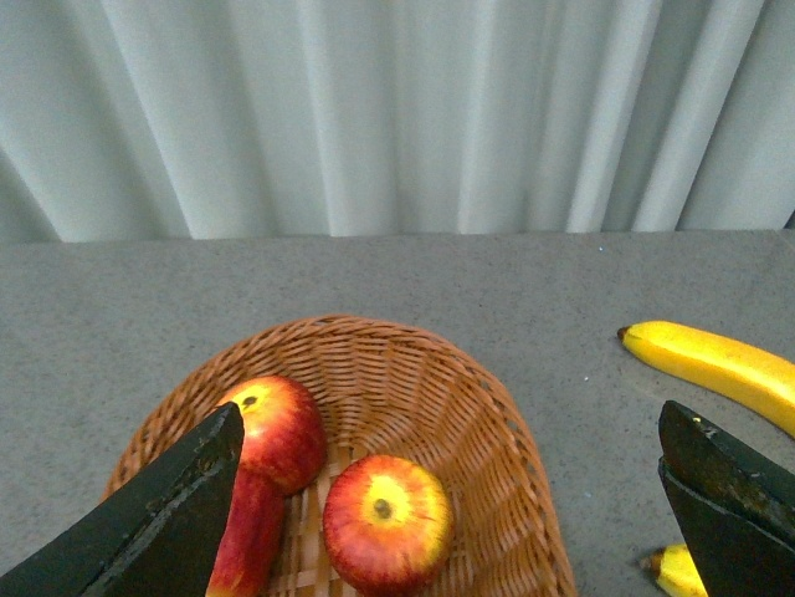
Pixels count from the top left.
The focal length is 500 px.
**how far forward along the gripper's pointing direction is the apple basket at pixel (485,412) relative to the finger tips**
15.4 centimeters

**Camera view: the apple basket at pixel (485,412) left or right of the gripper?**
right

